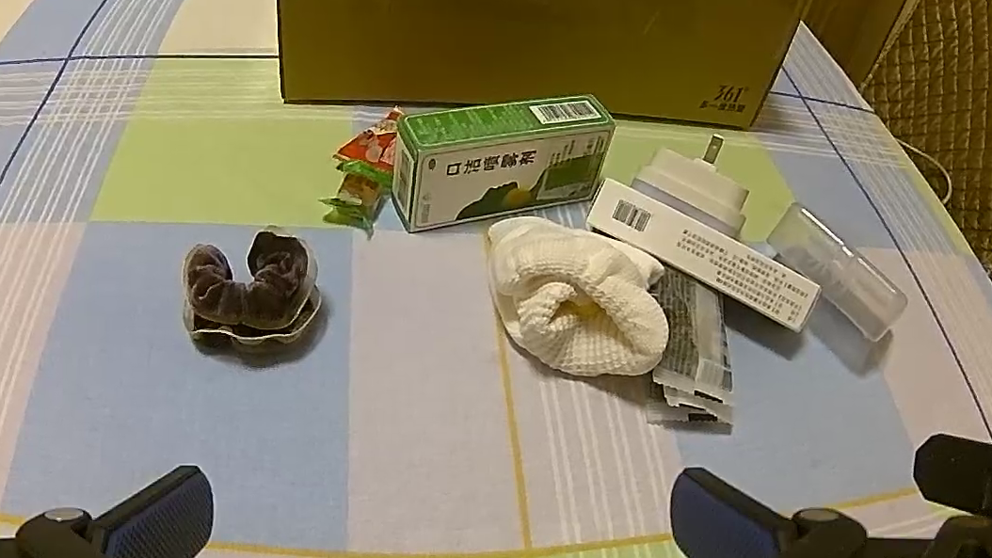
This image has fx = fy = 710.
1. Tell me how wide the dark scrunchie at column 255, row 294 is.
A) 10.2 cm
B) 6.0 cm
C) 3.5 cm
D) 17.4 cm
B
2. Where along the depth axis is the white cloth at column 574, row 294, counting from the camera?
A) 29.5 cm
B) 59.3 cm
A
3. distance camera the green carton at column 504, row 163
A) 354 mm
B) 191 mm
A
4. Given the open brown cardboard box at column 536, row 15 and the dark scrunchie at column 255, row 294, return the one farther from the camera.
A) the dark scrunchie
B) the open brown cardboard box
B
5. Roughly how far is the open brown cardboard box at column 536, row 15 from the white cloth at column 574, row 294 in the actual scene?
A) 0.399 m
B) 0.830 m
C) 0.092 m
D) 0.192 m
D
